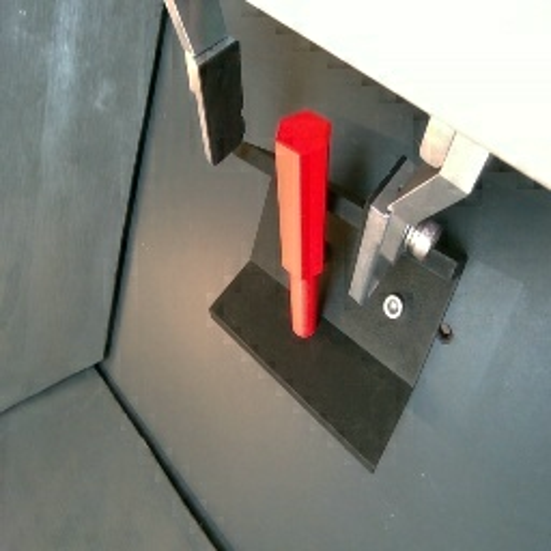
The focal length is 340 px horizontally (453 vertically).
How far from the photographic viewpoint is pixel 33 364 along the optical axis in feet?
1.134

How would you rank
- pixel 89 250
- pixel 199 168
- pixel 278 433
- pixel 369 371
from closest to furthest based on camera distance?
1. pixel 369 371
2. pixel 278 433
3. pixel 199 168
4. pixel 89 250

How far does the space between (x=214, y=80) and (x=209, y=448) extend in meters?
0.220

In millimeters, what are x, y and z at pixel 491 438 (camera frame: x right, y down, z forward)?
(109, 60, 164)

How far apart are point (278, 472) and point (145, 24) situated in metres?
0.287

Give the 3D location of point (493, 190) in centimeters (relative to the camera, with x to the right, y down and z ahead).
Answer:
(10.7, -3.0, 15.8)

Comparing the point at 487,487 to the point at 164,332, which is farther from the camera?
the point at 164,332

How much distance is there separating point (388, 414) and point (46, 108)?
31.9cm

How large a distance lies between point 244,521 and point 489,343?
19.9 cm

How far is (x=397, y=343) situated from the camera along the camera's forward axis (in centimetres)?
18.1

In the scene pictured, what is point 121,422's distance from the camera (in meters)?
0.334

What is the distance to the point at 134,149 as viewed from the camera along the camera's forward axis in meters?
0.302

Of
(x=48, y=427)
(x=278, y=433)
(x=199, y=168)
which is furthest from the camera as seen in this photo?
(x=48, y=427)

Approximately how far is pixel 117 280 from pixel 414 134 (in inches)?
11.54

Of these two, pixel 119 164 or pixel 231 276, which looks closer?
pixel 231 276

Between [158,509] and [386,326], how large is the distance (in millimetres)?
234

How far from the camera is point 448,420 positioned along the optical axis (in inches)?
6.87

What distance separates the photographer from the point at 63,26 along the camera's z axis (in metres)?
0.270

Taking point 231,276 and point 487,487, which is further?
point 231,276

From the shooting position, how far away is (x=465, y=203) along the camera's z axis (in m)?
0.165

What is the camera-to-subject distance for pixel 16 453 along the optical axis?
334 millimetres

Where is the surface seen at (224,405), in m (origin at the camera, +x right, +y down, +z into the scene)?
(-0.035, 0.078, 0.265)

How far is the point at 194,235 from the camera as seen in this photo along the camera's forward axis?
276 millimetres
